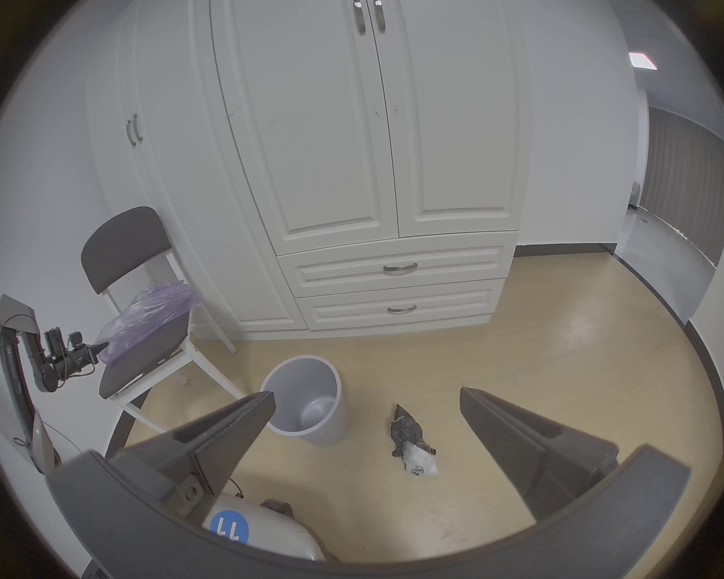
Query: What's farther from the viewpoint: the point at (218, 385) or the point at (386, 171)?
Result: The point at (218, 385) is further.
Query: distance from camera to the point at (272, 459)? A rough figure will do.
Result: About 20 in from the camera.
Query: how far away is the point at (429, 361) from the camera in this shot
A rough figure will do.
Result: Looks like 29 in.
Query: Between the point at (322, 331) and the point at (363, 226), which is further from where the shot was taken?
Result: The point at (322, 331), I'd say.
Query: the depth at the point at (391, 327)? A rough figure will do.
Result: I'd estimate 33 in.
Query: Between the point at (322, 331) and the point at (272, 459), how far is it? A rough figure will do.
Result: The distance is about 21 in.
